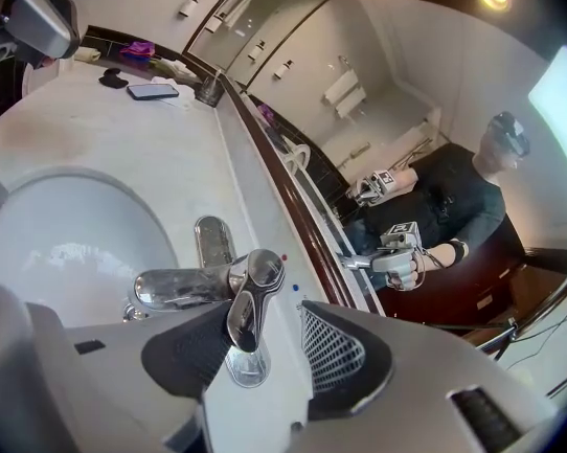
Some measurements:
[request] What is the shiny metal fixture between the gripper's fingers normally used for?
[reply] Turning water on and off
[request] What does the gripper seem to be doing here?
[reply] Operating a bathroom sink faucet
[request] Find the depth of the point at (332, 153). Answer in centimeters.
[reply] About 165.3cm
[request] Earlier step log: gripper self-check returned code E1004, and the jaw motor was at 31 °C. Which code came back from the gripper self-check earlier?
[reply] The gripper self-check returned code E1004.
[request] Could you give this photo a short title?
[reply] Gripper at the Bathroom Sink
